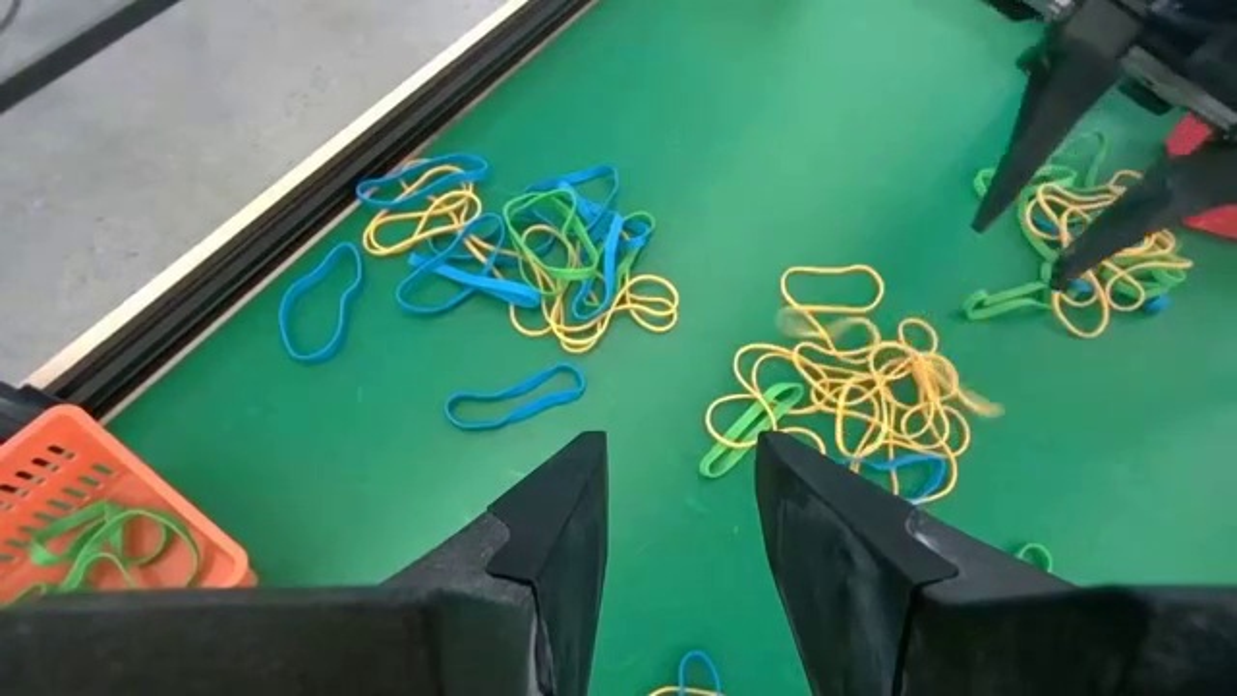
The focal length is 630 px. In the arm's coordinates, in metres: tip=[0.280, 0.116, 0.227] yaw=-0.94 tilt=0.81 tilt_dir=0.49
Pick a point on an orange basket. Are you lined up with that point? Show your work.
Orange basket: pixel (70, 466)
Going straight down, the gripper lands at: (581, 588)
Offset right in the image ≈ -0.233 m
Offset up in the image ≈ 0.044 m
Image right, in the arm's axes = (cos(yaw), sin(yaw)) = (cos(-0.94), sin(-0.94)) = (0.590, -0.808)
Image up, in the arm's axes = (-sin(yaw), cos(yaw)) = (0.808, 0.590)
Move = offset right × image right + offset up × image up = -0.233 × (0.590, -0.808) + 0.044 × (0.808, 0.590) = (-0.102, 0.214) m
Goal = tip + move = (0.280, 0.116) + (-0.102, 0.214) = (0.178, 0.330) m
Length of the move = √((-0.102)² + 0.214²) = 0.237 m
Lined up (within 0.02 m)? 0.237 ≥ 0.02, so no
